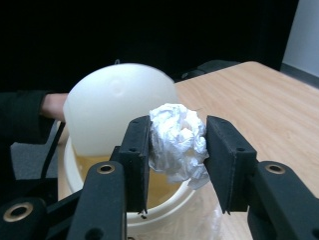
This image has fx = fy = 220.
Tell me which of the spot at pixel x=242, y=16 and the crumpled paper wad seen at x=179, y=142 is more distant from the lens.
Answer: The spot at pixel x=242, y=16.
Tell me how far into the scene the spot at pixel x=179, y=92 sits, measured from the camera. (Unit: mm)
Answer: 574 millimeters.
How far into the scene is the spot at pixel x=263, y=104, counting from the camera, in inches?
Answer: 19.1 inches.
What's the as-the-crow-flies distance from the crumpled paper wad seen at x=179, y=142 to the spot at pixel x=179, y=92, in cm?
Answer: 49.1 centimeters.
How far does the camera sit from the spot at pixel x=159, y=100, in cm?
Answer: 16.4 centimeters.
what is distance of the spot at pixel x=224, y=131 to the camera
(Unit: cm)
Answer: 8.7 centimeters.
